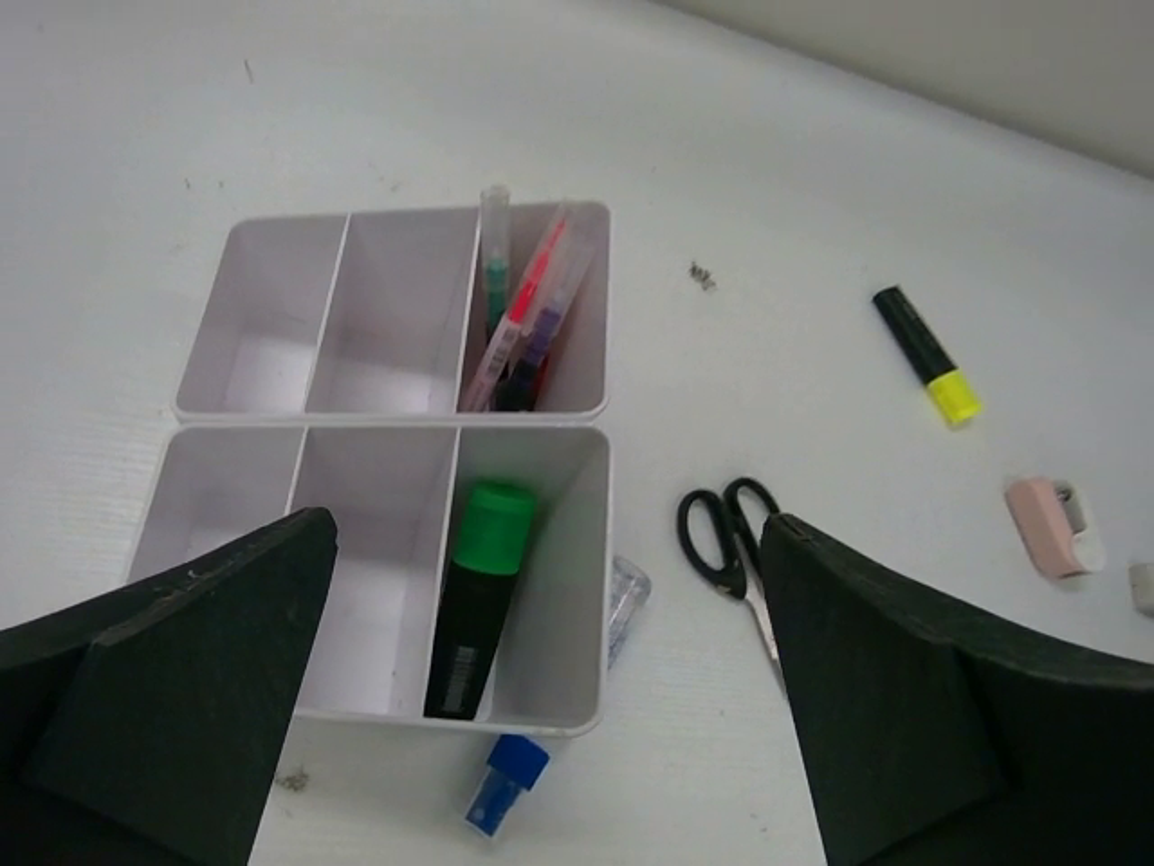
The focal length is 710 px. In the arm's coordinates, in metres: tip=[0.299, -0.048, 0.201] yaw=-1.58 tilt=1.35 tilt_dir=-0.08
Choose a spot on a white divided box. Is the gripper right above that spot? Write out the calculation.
White divided box: at (294, 432)
Going straight down, the gripper lands at: (435, 643)
Offset right in the picture ≈ -0.062 m
Offset up in the picture ≈ 0.059 m
Picture right, in the arm's axes = (cos(yaw), sin(yaw)) = (cos(-1.58), sin(-1.58)) = (-0.009, -1.000)
Picture up, in the arm's axes = (-sin(yaw), cos(yaw)) = (1.000, -0.009)
Move = offset right × picture right + offset up × picture up = -0.062 × (-0.009, -1.000) + 0.059 × (1.000, -0.009) = (0.060, 0.061) m
New position = tip + move = (0.299, -0.048) + (0.060, 0.061) = (0.359, 0.013) m
Distance to move = √(0.060² + 0.061²) = 0.086 m
Lined up (within 0.02 m)? 0.086 ≥ 0.02, so no
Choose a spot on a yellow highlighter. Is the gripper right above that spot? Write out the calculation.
Yellow highlighter: at (940, 374)
Going straight down, the gripper lands at: (435, 643)
Offset right in the picture ≈ 0.321 m
Offset up in the picture ≈ 0.200 m
Picture right, in the arm's axes = (cos(yaw), sin(yaw)) = (cos(-1.58), sin(-1.58)) = (-0.009, -1.000)
Picture up, in the arm's axes = (-sin(yaw), cos(yaw)) = (1.000, -0.009)
Move = offset right × picture right + offset up × picture up = 0.321 × (-0.009, -1.000) + 0.200 × (1.000, -0.009) = (0.197, -0.323) m
New position = tip + move = (0.299, -0.048) + (0.197, -0.323) = (0.496, -0.371) m
Distance to move = √(0.197² + (-0.323)²) = 0.378 m
Lined up (within 0.02 m)? 0.378 ≥ 0.02, so no
